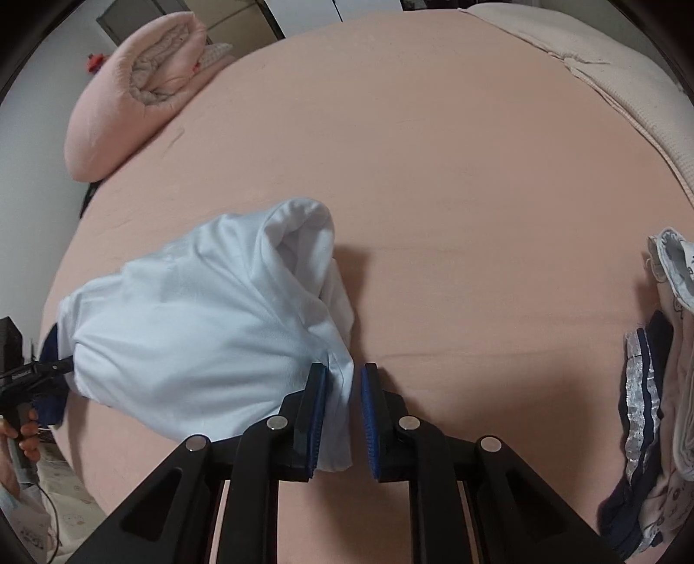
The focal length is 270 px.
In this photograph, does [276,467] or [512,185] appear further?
[512,185]

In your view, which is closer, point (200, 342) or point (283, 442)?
point (283, 442)

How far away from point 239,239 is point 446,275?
0.374 feet

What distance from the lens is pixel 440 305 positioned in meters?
0.14

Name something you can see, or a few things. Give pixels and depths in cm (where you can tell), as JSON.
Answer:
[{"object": "rolled pink quilt", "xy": [135, 87]}, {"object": "crumpled light-blue garment", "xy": [195, 326], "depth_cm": 12.0}, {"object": "pink bed", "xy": [477, 217]}]

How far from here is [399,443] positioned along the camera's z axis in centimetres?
6.7

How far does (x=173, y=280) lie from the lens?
134 mm

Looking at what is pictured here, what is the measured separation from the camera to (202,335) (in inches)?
4.59

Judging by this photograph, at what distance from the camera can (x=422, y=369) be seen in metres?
0.13

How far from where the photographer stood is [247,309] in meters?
0.11

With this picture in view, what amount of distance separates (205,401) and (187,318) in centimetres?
4.4

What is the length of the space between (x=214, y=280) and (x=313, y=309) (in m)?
0.06

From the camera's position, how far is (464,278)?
0.14 meters

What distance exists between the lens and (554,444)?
9.5 centimetres

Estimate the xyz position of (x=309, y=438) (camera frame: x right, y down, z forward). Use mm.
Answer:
(-10, 38, 67)

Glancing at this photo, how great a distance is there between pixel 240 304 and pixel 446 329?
106 mm

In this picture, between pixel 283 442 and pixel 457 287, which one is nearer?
pixel 283 442

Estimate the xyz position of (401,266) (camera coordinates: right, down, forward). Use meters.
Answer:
(0.034, -0.021, 0.158)
